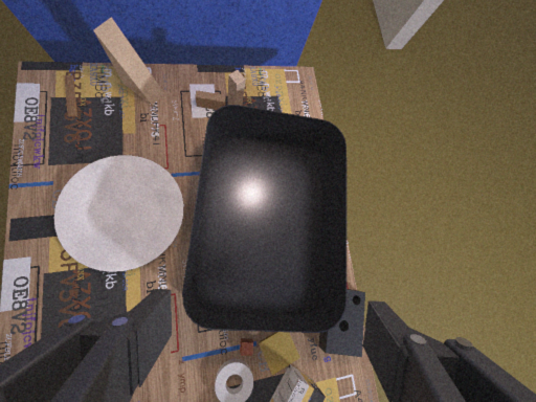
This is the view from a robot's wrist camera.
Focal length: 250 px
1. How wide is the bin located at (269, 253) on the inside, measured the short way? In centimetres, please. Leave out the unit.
26.8
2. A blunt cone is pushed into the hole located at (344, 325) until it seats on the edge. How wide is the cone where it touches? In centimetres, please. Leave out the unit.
2.1
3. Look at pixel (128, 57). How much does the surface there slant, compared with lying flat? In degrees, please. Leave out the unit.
60
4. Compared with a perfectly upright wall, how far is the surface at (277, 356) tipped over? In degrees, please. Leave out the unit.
90
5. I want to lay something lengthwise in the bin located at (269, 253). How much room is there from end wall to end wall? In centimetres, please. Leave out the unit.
38.6
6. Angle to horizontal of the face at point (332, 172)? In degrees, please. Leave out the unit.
90
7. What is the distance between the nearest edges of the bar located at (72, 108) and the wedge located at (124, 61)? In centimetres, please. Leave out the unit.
9.8
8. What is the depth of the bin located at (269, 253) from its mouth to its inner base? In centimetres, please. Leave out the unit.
11.5
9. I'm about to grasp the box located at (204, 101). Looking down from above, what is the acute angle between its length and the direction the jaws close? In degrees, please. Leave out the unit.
1
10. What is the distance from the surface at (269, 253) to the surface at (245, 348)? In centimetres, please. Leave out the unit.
18.2
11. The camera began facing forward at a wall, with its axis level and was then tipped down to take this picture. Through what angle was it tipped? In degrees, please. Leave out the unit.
74
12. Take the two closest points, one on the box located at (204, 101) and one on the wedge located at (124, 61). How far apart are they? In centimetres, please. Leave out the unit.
7.4
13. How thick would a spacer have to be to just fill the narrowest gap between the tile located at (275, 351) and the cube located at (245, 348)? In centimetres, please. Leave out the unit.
1.3
